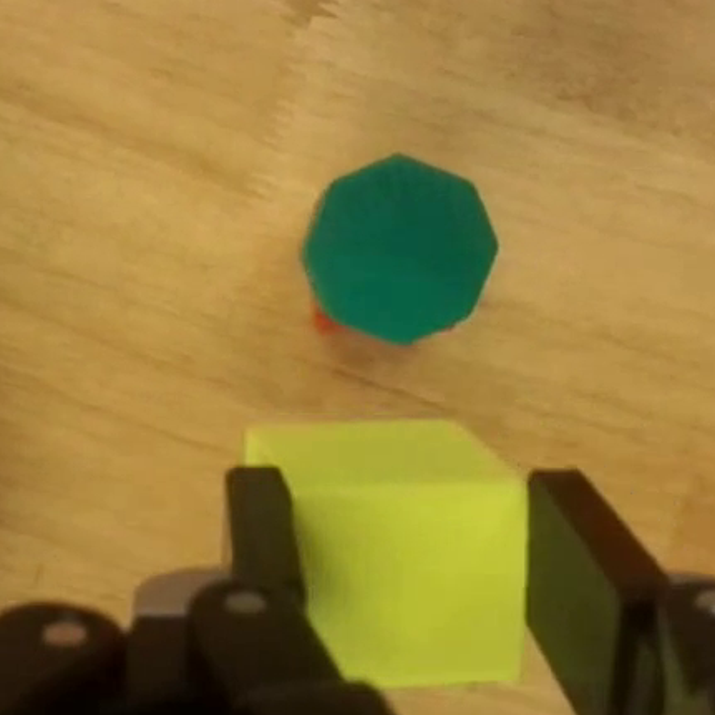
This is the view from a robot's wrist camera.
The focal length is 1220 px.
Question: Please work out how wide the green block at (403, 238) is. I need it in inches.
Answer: Something like 1.5 in.

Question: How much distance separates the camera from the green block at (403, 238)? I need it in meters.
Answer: It's 0.250 m away.

